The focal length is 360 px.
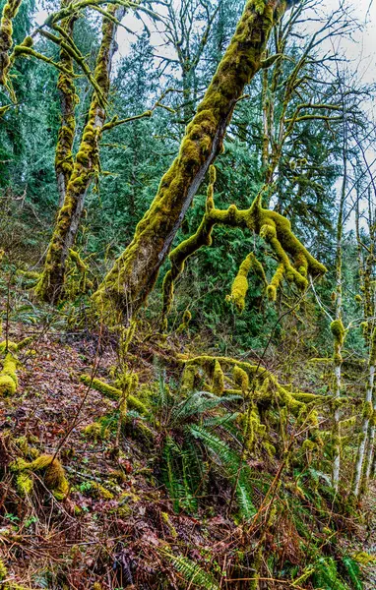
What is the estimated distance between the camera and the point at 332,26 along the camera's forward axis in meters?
10.7

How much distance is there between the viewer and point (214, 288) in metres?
9.52

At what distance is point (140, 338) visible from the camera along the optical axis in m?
6.76

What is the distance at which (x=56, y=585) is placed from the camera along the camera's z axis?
6.77 feet

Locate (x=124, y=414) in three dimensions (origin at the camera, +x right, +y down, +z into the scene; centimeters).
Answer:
(-66, 124, 374)

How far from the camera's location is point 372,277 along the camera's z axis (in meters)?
10.2

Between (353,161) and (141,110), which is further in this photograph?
(141,110)

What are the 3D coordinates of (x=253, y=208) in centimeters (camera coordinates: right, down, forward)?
(102, -134, 564)

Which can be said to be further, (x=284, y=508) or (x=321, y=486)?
(x=321, y=486)

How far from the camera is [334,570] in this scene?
136 inches

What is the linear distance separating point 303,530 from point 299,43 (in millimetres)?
16246

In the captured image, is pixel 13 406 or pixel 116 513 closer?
pixel 116 513

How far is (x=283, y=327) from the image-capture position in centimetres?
950

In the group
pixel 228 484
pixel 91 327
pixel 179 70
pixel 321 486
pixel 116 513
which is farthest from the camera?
pixel 179 70

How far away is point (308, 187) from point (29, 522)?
13858 mm

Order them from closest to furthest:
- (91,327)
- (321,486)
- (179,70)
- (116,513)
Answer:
1. (116,513)
2. (321,486)
3. (91,327)
4. (179,70)

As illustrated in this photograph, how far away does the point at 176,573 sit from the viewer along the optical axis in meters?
2.53

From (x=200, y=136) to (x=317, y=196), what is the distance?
29.1ft

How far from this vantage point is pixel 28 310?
6406mm

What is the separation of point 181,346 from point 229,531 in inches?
214

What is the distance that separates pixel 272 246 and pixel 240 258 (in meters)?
4.77

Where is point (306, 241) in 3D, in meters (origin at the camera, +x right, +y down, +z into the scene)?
(4.35, -1.97, 13.26)

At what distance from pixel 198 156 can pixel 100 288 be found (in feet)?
9.21
